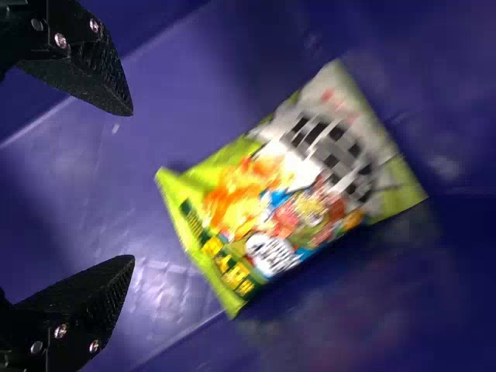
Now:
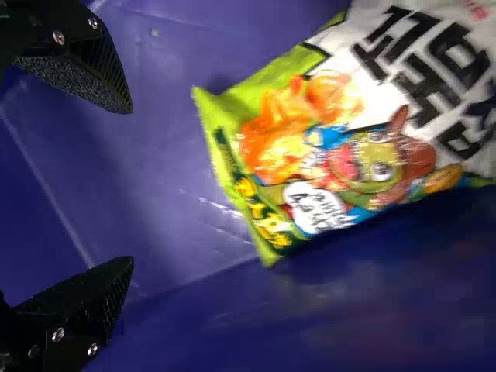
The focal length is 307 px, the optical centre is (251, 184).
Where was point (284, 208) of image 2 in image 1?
[246, 258]
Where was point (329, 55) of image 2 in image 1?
[266, 143]
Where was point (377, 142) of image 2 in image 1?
[308, 199]
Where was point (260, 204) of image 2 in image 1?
[226, 259]
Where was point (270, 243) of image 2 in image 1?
[236, 292]
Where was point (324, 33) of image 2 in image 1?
[260, 128]
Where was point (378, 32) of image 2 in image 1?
[298, 126]
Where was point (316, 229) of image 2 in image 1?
[273, 271]
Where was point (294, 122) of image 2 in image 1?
[247, 189]
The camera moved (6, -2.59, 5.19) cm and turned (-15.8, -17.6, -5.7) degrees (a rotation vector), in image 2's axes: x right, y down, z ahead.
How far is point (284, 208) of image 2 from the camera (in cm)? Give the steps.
Same point in image 1: (246, 258)
Lens distortion: small
Corrected for the turn = (246, 258) rotated by (15.8, 17.6, 5.7) degrees = (339, 177)
Parallax in x = 339 - 284 = 55 px
Pixels from centre = 339 - 251 = 88 px
Depth = (focal length * move right - pixels from centre * move ahead) / parallax = (307 * 6 - 88 * 5.19) / 55 = (1842 - 456.72) / 55 = 1385.28 / 55 = 25.2 cm
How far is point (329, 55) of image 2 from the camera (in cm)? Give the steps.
Same point in image 1: (266, 143)
Lens distortion: small
Corrected for the turn = (266, 143) rotated by (15.8, 17.6, 5.7) degrees = (381, 51)
Parallax in x = 381 - 329 = 52 px
Pixels from centre = 381 - 251 = 130 px
Depth = (focal length * move right - pixels from centre * move ahead) / parallax = (307 * 6 - 130 * 5.19) / 52 = (1842 - 674.7) / 52 = 1167.3 / 52 = 22.4 cm
